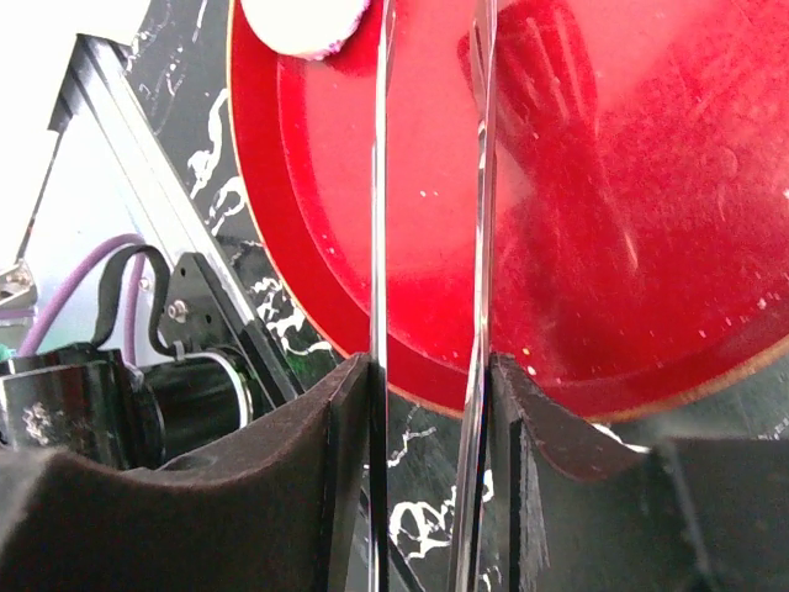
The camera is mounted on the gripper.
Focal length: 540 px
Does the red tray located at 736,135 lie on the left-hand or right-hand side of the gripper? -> right
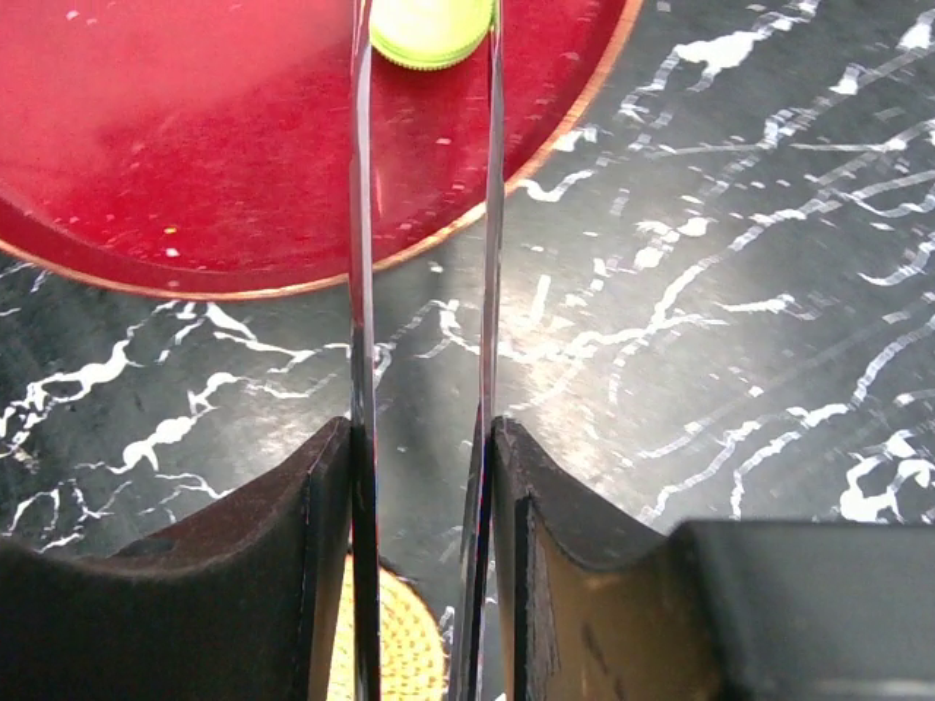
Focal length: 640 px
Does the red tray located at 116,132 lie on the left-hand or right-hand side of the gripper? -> left
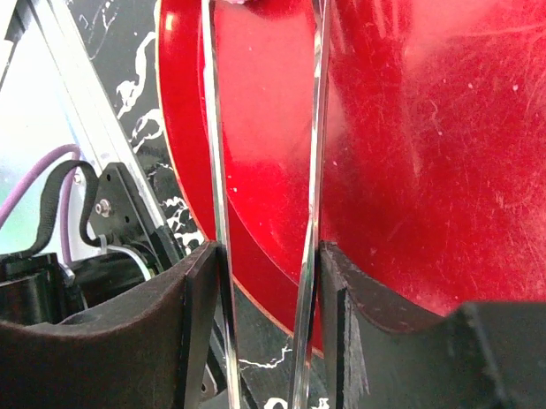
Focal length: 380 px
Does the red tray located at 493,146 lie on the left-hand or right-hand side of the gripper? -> right
